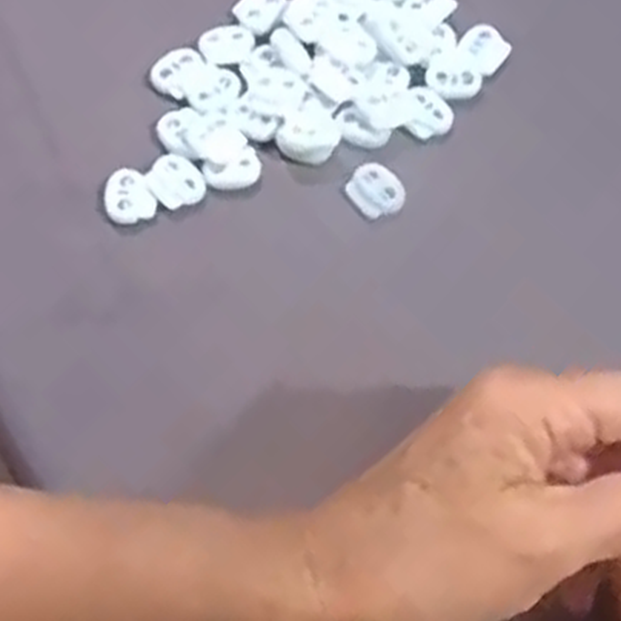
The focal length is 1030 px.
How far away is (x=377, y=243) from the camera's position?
49.1cm

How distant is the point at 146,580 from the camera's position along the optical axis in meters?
0.268

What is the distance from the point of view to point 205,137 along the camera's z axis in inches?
15.88

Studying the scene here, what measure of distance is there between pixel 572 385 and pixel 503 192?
9.67 inches

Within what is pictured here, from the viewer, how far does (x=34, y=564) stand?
0.897 ft

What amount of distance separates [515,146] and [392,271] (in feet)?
0.282

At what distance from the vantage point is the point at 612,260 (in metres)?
0.521

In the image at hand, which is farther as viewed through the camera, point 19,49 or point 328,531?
point 19,49

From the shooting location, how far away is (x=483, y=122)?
493mm

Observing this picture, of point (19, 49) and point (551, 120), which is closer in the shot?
point (551, 120)

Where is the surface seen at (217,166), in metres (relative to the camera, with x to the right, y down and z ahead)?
(-0.035, -0.055, 0.401)

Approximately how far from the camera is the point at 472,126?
49.2cm

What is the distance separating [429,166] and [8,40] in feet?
2.449

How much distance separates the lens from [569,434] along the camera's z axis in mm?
275

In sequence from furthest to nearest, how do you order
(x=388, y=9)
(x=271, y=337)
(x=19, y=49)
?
(x=19, y=49) > (x=271, y=337) > (x=388, y=9)

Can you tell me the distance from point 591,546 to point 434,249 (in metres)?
0.261

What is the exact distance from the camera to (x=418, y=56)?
420 mm

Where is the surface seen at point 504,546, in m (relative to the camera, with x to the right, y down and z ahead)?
(0.049, 0.059, 0.253)

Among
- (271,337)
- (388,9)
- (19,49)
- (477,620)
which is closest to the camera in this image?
(477,620)

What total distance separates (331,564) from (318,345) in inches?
9.77

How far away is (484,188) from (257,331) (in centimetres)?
13.1

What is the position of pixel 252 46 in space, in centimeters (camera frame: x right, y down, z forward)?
(-2.3, -10.7, 42.7)

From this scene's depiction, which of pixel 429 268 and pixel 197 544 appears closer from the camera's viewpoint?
pixel 197 544
